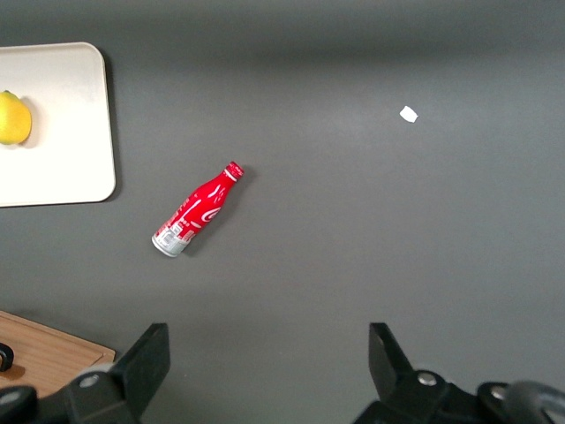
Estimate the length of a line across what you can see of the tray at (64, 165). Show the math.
Physical size: about 27.2 cm
Opposite edges: (50, 44), (58, 203)
Size in pixels = sqrt((58 - 50)^2 + (203 - 44)^2) = 159 px
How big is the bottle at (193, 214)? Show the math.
Physical size: about 18.2 cm
Opposite edges: (160, 250), (239, 166)
Size in pixels = sqrt((239 - 160)^2 + (250 - 166)^2) = 115 px
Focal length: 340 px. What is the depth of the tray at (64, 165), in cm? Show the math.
Depth = focal length * physical size / size in pixels = 340 * 27.2 / 159 = 58.2 cm
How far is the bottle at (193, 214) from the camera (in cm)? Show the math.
Depth = focal length * physical size / size in pixels = 340 * 18.2 / 115 = 53.8 cm
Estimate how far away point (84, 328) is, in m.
0.603
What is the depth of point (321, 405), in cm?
60.8
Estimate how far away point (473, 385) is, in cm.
60.4
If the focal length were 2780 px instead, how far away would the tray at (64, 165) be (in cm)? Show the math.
Depth = focal length * physical size / size in pixels = 2780 * 27.2 / 159 = 475.6 cm
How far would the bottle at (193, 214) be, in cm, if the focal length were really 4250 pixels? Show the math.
Depth = focal length * physical size / size in pixels = 4250 * 18.2 / 115 = 672.6 cm
